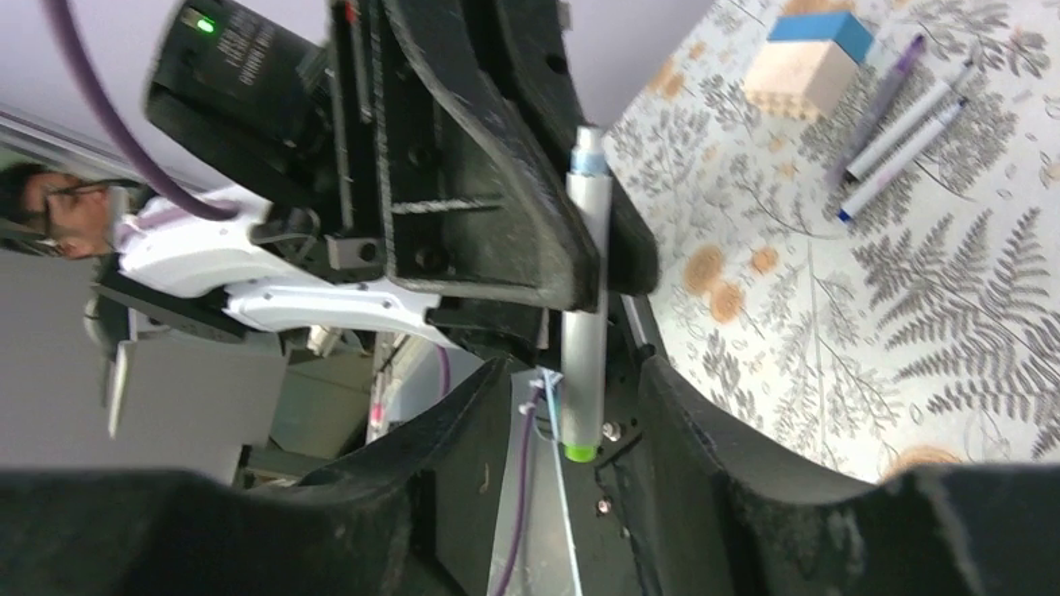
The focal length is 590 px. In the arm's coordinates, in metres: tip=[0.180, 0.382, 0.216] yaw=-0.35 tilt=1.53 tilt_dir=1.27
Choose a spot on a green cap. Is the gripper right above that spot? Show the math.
Green cap: at (577, 452)
Where the gripper would land: (951, 509)
Offset right in the image ≈ -0.005 m
Offset up in the image ≈ -0.020 m, ignoring height (the point only appears above the landing spot because of the viewpoint)
Image right, in the arm's axes = (cos(yaw), sin(yaw)) = (cos(-0.35), sin(-0.35)) = (0.939, -0.343)
Image up, in the arm's axes = (-sin(yaw), cos(yaw)) = (0.343, 0.939)
Move = offset right × image right + offset up × image up = -0.005 × (0.939, -0.343) + (-0.020) × (0.343, 0.939) = (-0.012, -0.017) m
Goal = tip + move = (0.180, 0.382) + (-0.012, -0.017) = (0.168, 0.365) m
Distance to move = √((-0.012)² + (-0.017)²) = 0.021 m
Lined up (within 0.02 m)? 0.021 ≥ 0.02, so no
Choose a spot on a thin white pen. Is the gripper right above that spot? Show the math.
Thin white pen: at (935, 127)
Where the gripper would land: (951, 509)
Offset right in the image ≈ 0.065 m, ignoring height (the point only appears left of the landing spot because of the viewpoint)
Offset up in the image ≈ 0.190 m
Image right, in the arm's axes = (cos(yaw), sin(yaw)) = (cos(-0.35), sin(-0.35)) = (0.939, -0.343)
Image up, in the arm's axes = (-sin(yaw), cos(yaw)) = (0.343, 0.939)
Move = offset right × image right + offset up × image up = 0.065 × (0.939, -0.343) + 0.190 × (0.343, 0.939) = (0.126, 0.156) m
Goal = tip + move = (0.180, 0.382) + (0.126, 0.156) = (0.306, 0.538) m
Distance to move = √(0.126² + 0.156²) = 0.201 m
Lined up (within 0.02 m)? 0.201 ≥ 0.02, so no
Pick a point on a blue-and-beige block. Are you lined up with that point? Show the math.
Blue-and-beige block: at (812, 54)
Where the gripper would land: (951, 509)
Offset right in the image ≈ 0.030 m, ignoring height (the point only appears left of the landing spot because of the viewpoint)
Offset up in the image ≈ 0.275 m
Image right, in the arm's axes = (cos(yaw), sin(yaw)) = (cos(-0.35), sin(-0.35)) = (0.939, -0.343)
Image up, in the arm's axes = (-sin(yaw), cos(yaw)) = (0.343, 0.939)
Move = offset right × image right + offset up × image up = 0.030 × (0.939, -0.343) + 0.275 × (0.343, 0.939) = (0.122, 0.248) m
Goal = tip + move = (0.180, 0.382) + (0.122, 0.248) = (0.302, 0.630) m
Distance to move = √(0.122² + 0.248²) = 0.276 m
Lined up (within 0.02 m)? 0.276 ≥ 0.02, so no
